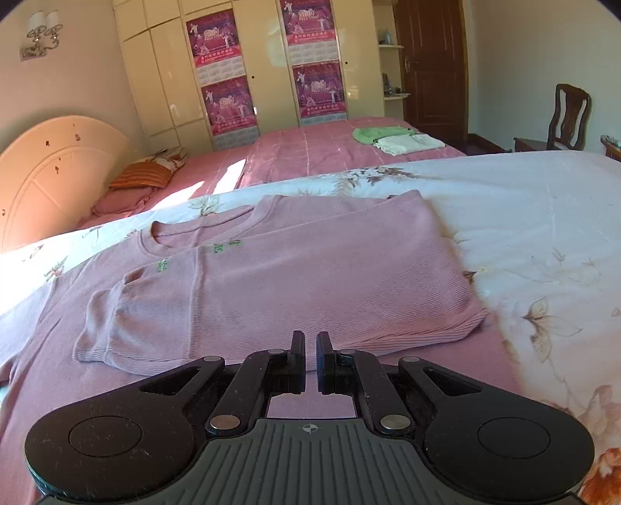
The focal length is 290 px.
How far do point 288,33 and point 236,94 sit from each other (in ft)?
2.127

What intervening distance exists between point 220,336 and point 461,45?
11.419 feet

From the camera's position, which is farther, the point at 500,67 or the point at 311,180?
the point at 500,67

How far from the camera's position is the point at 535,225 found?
0.837ft

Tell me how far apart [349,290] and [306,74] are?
2.305 m

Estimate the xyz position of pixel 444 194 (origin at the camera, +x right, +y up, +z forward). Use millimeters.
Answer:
(162, 92, 322)

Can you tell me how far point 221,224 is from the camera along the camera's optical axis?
347 mm

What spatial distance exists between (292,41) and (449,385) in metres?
2.450

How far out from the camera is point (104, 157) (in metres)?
1.418

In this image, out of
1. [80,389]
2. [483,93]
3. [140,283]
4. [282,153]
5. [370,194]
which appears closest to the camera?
[80,389]

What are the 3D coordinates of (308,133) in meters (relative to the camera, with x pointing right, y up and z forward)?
(-0.020, 0.797, 1.579)

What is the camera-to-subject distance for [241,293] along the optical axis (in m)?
0.245

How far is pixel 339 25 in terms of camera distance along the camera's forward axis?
1.671 metres

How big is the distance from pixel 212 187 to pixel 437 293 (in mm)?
1266

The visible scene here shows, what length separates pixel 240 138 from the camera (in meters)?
2.196

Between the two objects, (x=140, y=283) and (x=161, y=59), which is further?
(x=161, y=59)

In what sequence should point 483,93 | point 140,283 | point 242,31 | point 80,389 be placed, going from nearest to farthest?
point 80,389 < point 140,283 < point 242,31 < point 483,93

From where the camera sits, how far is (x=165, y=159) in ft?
5.246

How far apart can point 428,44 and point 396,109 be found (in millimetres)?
879

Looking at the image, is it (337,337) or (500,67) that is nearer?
(337,337)

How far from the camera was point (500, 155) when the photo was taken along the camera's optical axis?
0.402 m

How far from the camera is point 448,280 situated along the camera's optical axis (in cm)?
21.5

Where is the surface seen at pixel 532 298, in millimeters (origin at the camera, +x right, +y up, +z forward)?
(183, -24, 189)
